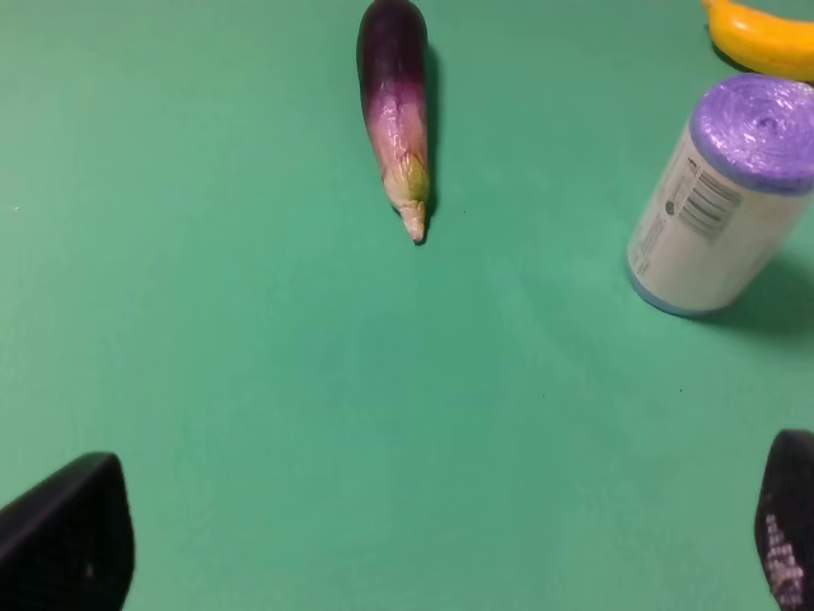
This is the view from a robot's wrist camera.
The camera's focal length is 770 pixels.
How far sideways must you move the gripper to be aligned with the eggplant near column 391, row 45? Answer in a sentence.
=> Measured sideways from the fingers, the position of the eggplant near column 391, row 45 is 1.5 centimeters to the left.
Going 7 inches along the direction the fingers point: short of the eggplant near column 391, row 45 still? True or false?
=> true
